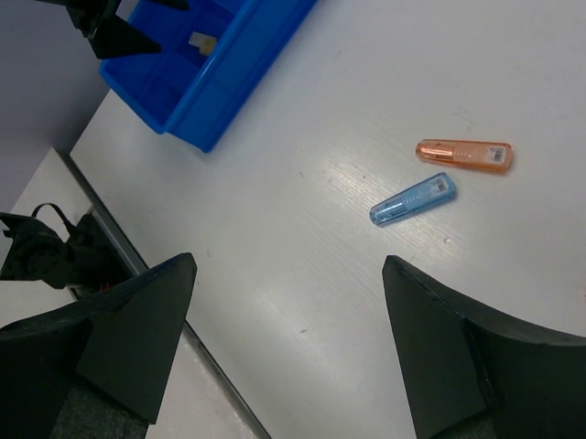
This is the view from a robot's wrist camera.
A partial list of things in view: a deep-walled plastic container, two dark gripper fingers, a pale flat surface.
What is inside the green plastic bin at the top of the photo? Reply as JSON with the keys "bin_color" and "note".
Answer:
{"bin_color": "blue", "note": "The bin is blue, not green; a small tan or yellowish item can be seen inside it."}
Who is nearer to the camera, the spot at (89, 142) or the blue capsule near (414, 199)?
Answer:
blue capsule near (414, 199)
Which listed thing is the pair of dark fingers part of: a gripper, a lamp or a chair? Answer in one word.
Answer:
Gripper
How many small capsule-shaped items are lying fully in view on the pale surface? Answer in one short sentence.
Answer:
There are two of them.
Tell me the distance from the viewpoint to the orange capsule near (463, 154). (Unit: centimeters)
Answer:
33.7
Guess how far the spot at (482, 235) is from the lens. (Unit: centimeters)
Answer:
32.7
